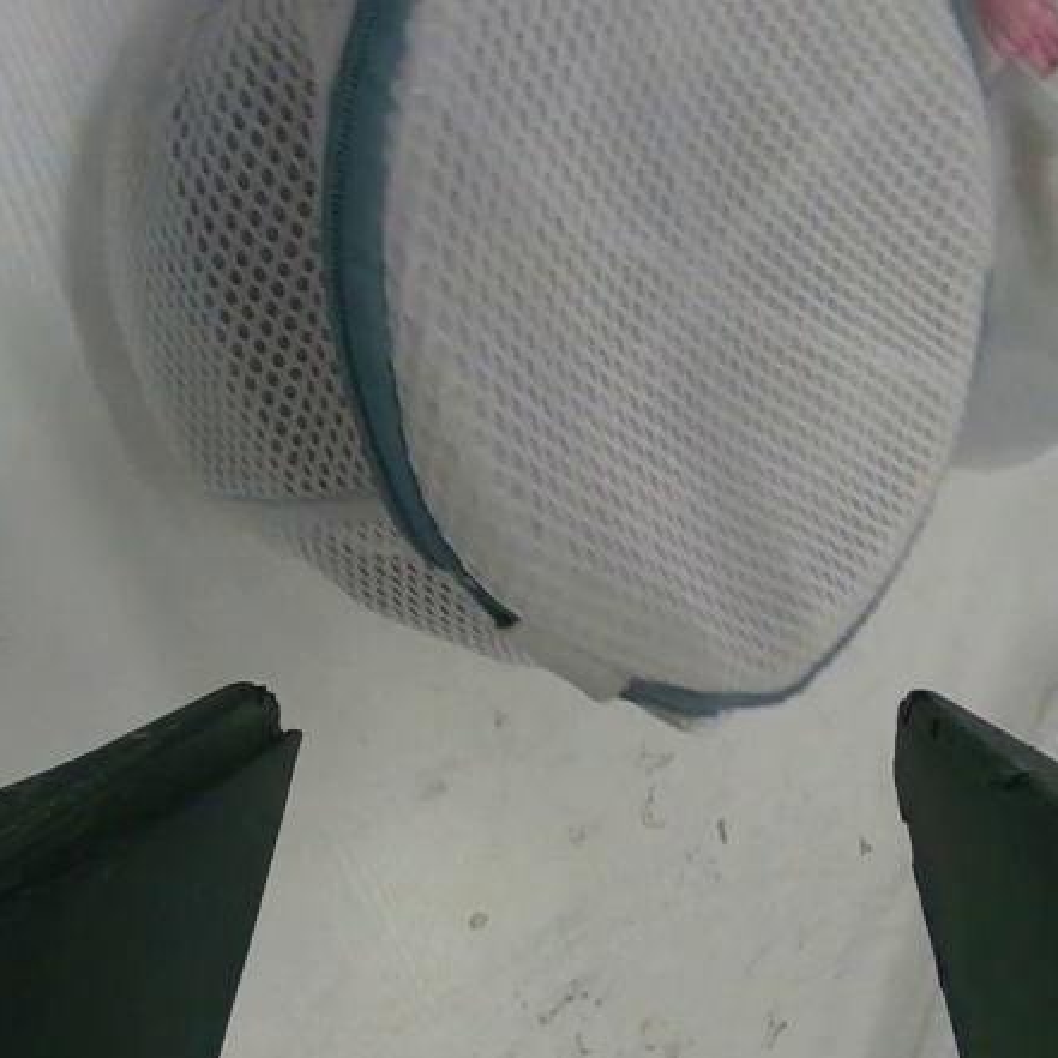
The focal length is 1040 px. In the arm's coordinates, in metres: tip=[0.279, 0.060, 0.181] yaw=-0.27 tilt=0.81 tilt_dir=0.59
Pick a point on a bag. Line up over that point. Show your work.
Bag: at (552, 250)
Spot straight below the gripper: (505, 655)
Offset right in the picture ≈ 0.013 m
Offset up in the picture ≈ 0.063 m
Picture right, in the arm's axes = (cos(yaw), sin(yaw)) = (cos(-0.27), sin(-0.27)) = (0.964, -0.267)
Picture up, in the arm's axes = (-sin(yaw), cos(yaw)) = (0.267, 0.964)
Move = offset right × picture right + offset up × picture up = 0.013 × (0.964, -0.267) + 0.063 × (0.267, 0.964) = (0.029, 0.057) m
Goal = tip + move = (0.279, 0.060) + (0.029, 0.057) = (0.308, 0.117) m
Length of the move = √(0.029² + 0.057²) = 0.064 m
Already lined up (within 0.02 m)? 0.064 ≥ 0.02, so no
